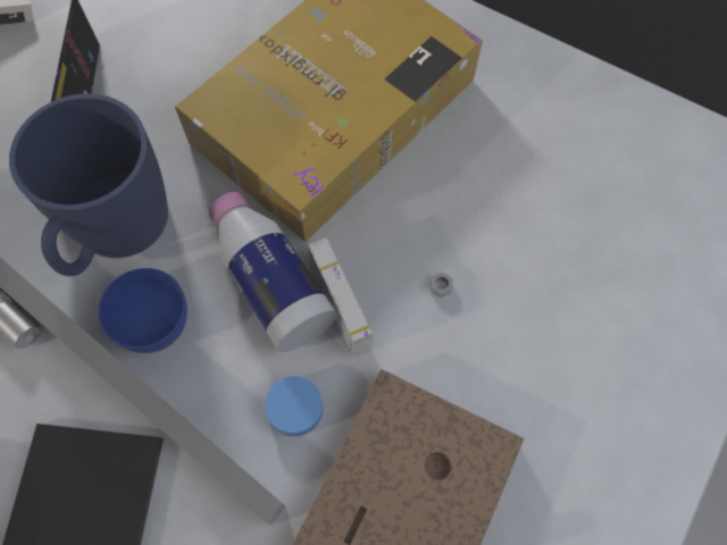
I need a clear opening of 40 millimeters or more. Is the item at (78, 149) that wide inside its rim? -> Yes
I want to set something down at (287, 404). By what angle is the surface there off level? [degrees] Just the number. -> 0
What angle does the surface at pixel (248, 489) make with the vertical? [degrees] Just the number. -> 90
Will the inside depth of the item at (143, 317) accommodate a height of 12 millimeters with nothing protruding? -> Yes
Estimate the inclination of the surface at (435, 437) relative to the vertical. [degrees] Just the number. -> 90
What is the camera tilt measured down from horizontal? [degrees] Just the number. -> 67
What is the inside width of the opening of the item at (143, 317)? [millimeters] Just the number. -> 60
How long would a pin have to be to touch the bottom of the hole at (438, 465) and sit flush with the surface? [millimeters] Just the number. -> 9
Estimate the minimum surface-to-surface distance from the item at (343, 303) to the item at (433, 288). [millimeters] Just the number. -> 60
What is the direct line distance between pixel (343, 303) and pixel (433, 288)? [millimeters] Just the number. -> 78
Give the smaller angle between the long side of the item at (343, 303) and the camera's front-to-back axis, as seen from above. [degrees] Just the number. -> 26
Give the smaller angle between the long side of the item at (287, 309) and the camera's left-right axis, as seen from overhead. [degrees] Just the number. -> 57
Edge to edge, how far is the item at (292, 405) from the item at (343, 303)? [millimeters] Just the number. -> 37
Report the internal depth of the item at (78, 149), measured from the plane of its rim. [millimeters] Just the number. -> 90
